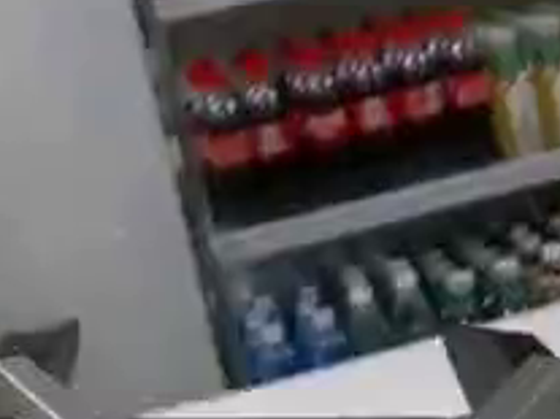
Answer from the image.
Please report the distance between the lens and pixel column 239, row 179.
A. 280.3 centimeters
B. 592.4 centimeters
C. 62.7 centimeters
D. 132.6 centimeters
D
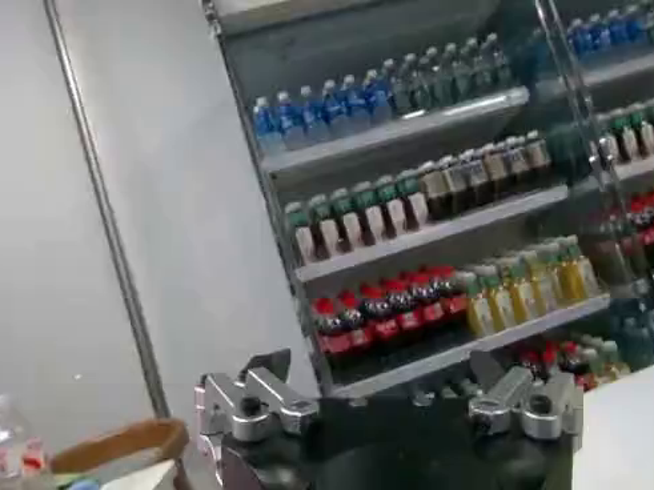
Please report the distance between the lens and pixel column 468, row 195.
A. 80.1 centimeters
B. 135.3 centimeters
B
